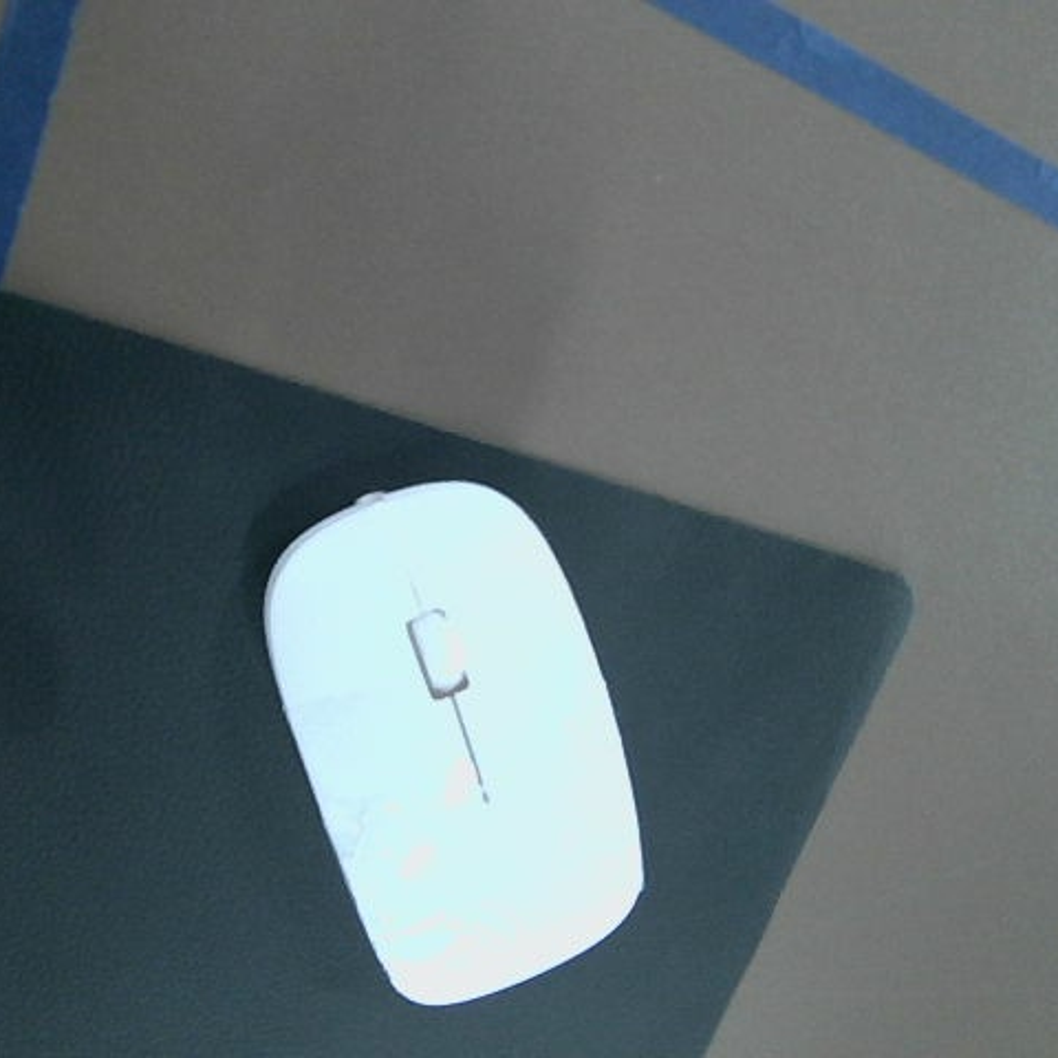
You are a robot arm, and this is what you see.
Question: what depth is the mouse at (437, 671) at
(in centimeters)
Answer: It's 19.6 cm away.

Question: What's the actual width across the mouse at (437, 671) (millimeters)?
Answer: About 62 mm, judging by the image.

